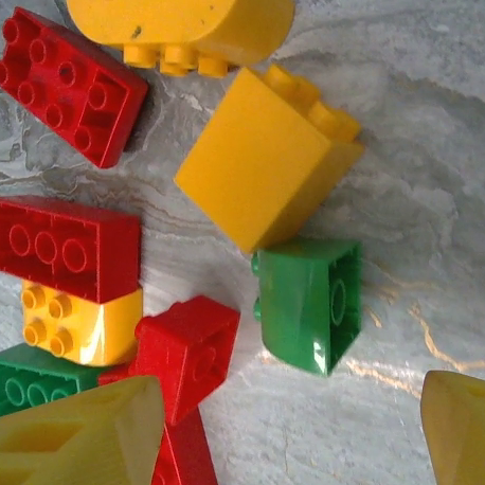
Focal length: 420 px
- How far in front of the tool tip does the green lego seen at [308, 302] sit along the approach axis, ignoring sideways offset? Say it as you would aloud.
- two centimetres
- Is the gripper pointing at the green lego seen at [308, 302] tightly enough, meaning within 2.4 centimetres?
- yes
